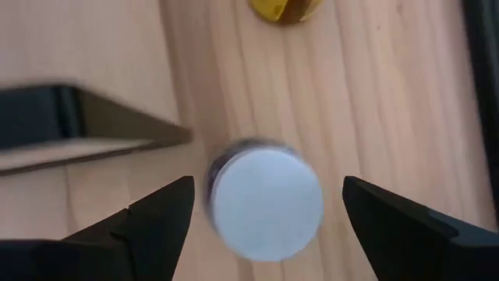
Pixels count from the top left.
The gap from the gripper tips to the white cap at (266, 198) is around 0.006 metres.
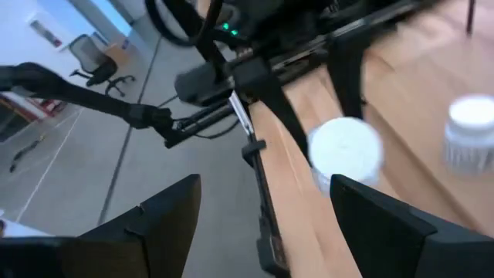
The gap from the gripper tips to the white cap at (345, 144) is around 0.059 metres.
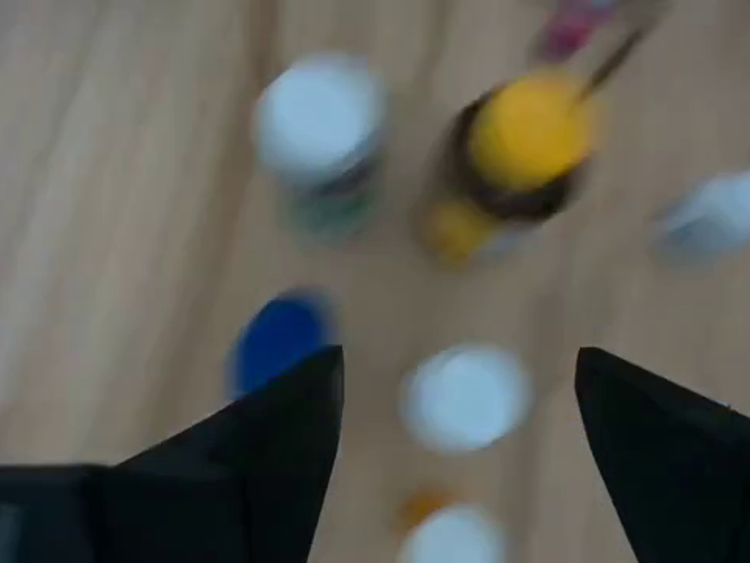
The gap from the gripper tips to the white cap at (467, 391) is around 0.128 metres.
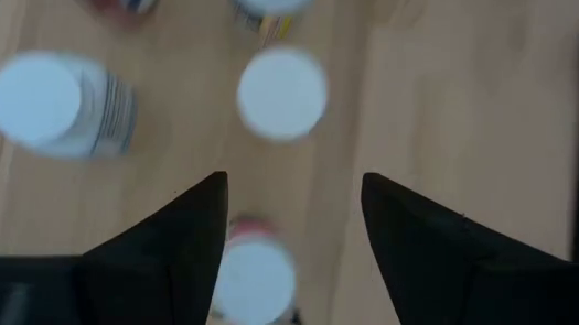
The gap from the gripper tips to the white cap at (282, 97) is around 0.077 metres.
